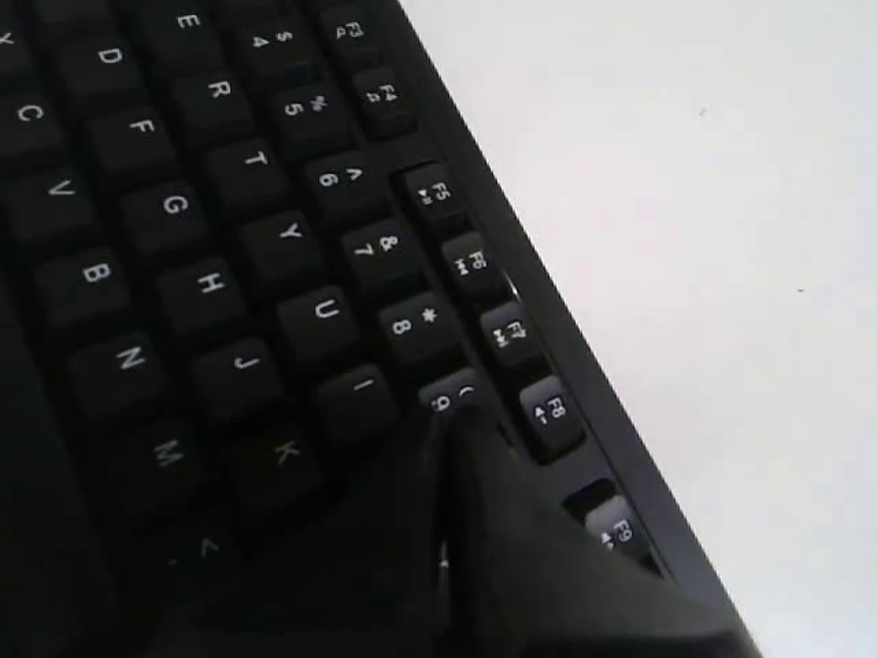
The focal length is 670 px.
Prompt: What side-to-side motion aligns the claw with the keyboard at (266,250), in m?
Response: 0.038 m to the left

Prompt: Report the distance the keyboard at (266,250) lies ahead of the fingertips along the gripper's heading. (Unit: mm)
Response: approx. 39 mm

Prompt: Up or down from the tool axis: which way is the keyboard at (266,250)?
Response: up

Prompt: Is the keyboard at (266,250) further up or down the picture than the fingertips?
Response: up

